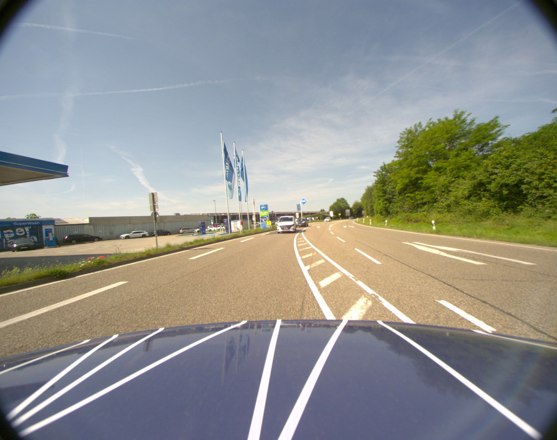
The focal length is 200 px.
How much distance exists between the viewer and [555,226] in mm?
10405

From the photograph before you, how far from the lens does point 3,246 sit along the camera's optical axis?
2366cm

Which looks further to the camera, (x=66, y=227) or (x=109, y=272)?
(x=66, y=227)

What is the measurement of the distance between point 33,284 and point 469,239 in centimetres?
1932

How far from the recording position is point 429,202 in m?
23.8

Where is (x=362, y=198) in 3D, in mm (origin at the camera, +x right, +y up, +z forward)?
(27018, 7661, 63759)

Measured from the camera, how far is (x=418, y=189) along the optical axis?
25.1 m

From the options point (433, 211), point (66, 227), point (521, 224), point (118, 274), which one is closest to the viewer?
point (118, 274)

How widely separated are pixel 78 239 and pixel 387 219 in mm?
51379

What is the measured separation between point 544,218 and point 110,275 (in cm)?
2107

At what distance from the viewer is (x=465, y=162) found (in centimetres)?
2127

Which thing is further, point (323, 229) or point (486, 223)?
point (323, 229)

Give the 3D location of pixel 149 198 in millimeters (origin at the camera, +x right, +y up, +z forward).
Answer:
(-6705, 1209, 10111)

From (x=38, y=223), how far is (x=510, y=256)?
145 ft

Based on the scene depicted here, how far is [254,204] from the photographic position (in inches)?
1031

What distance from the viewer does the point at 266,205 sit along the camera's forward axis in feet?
97.6

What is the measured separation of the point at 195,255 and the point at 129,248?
13.4 m

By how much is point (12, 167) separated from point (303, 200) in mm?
57943

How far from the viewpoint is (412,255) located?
819cm

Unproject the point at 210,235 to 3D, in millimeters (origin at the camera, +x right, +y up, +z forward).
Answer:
(-11018, -2178, 31177)

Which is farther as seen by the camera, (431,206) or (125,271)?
(431,206)

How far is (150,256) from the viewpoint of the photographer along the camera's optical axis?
8.85m

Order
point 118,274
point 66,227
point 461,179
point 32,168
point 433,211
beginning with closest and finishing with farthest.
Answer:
point 118,274, point 32,168, point 461,179, point 433,211, point 66,227
